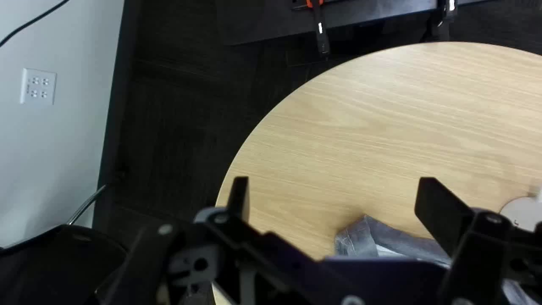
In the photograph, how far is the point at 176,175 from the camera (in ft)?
5.09

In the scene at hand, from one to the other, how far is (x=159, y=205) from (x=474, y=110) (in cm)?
143.4

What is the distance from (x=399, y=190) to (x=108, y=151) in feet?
4.73

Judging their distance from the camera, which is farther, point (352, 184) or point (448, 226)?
point (352, 184)

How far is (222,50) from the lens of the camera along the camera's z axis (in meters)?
1.44

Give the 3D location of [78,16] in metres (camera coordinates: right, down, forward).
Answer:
(-0.783, -0.553, 1.252)

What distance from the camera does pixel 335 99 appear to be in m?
0.61

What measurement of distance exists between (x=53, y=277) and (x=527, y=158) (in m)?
1.31

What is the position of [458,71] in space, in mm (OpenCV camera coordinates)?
(338, -150, 567)

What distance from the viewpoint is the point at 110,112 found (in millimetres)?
1507

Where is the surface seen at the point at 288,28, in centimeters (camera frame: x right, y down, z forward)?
(3.0, -23.9, 59.3)

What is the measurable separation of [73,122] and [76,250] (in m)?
0.55

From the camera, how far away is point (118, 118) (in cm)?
156.4

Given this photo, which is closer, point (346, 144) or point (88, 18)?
point (346, 144)

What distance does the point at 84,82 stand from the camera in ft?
4.40

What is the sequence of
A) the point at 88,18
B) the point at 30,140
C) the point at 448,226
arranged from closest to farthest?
the point at 448,226
the point at 30,140
the point at 88,18

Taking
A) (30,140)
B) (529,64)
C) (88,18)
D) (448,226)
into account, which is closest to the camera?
(448,226)

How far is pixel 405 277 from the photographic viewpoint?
8.8 centimetres

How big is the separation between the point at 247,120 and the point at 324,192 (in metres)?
0.87

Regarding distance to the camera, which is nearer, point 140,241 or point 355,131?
point 140,241

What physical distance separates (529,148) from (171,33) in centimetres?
143.5

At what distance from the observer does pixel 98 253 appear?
110.1 cm

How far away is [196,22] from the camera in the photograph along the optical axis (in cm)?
145.0
